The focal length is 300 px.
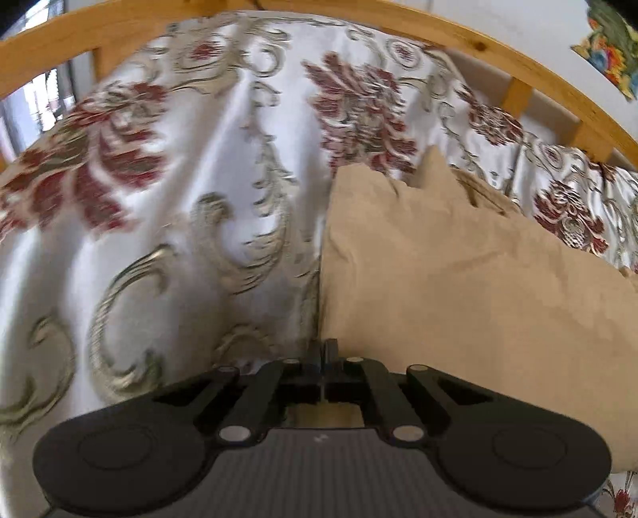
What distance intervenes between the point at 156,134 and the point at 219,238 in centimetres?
8.8

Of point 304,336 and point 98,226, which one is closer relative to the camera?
point 98,226

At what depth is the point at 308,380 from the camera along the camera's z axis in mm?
98

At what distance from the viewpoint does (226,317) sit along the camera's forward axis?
14.1 centimetres

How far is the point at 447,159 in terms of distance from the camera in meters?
0.323

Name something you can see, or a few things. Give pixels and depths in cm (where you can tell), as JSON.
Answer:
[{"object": "big tan jacket", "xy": [459, 286]}, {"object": "bed", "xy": [167, 255], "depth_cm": 12.4}, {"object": "wooden rail", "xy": [498, 51], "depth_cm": 34.2}]

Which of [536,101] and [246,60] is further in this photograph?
[536,101]

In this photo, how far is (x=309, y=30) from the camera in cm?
26.6

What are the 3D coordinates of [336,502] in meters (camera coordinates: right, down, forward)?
(0.003, 0.038, 0.039)

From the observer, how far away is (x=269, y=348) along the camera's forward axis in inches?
6.43

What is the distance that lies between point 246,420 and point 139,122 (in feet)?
0.630

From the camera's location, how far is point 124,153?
0.134 meters

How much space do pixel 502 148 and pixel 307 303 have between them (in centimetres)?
40.8

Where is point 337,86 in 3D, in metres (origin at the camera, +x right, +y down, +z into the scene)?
(0.016, -0.192, 0.256)

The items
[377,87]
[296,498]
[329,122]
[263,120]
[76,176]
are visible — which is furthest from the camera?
[377,87]

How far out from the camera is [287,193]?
0.196 m

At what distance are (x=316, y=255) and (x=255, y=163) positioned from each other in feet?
0.248

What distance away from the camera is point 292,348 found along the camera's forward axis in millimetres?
173
